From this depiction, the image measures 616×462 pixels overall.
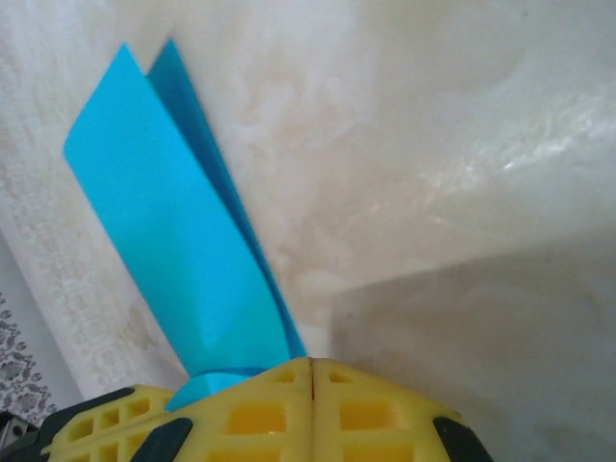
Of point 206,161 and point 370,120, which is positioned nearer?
point 370,120

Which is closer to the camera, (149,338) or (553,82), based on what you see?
(553,82)

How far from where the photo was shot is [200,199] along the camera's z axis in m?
0.111

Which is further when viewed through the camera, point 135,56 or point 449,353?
point 135,56

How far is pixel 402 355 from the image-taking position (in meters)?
0.080

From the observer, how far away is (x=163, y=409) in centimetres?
17.1

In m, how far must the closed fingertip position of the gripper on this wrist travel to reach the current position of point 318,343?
0.010

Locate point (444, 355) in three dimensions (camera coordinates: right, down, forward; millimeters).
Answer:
(26, 23, 73)

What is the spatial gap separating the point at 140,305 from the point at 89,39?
5.04 inches

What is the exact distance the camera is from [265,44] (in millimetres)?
77

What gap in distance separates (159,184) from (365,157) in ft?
0.259

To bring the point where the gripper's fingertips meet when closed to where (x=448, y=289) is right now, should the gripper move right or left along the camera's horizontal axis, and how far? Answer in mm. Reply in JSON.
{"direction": "right", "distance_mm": 24}

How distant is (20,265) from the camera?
60.2 centimetres

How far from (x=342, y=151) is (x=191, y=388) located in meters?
0.136

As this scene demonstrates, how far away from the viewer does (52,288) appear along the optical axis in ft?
1.403

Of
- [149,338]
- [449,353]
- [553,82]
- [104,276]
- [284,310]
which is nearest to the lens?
[553,82]

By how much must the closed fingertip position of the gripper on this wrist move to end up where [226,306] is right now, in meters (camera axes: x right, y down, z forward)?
(-0.028, -0.012, 0.032)

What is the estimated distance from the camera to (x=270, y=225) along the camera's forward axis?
0.097 meters

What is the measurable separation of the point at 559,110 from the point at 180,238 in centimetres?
11.2

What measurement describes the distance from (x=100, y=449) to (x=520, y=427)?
0.523ft

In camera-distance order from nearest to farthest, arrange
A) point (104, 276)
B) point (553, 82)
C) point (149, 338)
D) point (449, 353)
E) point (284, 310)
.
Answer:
1. point (553, 82)
2. point (449, 353)
3. point (284, 310)
4. point (149, 338)
5. point (104, 276)

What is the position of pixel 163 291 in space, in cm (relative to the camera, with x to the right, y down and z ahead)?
(-6.1, 2.3, 15.8)

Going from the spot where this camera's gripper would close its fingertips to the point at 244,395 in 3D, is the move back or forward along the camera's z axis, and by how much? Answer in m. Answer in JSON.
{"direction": "back", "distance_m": 0.021}

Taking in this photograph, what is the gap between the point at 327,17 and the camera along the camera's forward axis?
65 millimetres

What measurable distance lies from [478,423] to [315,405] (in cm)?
3.2

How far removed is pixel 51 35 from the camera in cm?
15.7

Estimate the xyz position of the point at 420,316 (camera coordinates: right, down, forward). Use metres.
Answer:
(0.022, 0.016, 0.074)
